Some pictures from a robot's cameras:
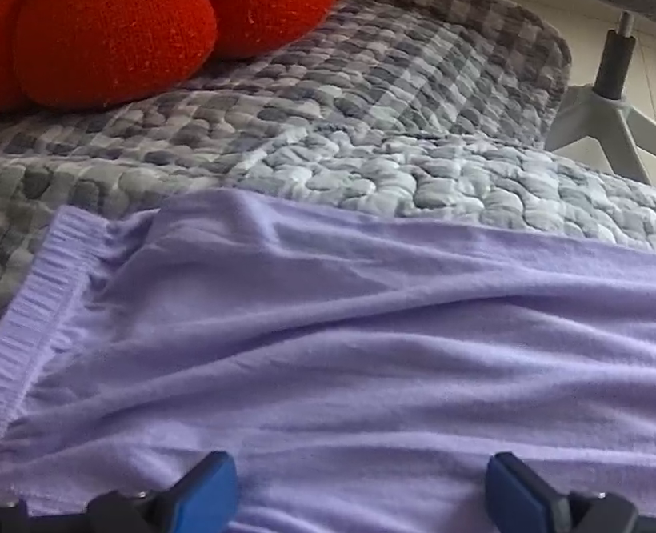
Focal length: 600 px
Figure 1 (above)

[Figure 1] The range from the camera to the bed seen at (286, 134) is 30.7 centimetres.
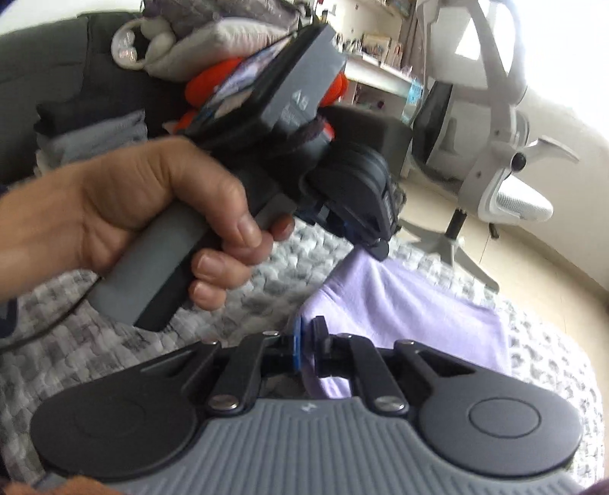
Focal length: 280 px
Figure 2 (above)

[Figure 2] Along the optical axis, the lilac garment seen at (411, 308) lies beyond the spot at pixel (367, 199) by 7.1 centimetres.
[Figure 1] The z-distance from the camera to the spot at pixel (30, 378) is 18.3 centimetres.
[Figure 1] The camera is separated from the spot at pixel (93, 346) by 19.2 centimetres.
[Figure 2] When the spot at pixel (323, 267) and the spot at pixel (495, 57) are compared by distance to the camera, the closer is the spot at pixel (323, 267).
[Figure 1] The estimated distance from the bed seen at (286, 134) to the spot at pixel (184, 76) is 9.3 centimetres.
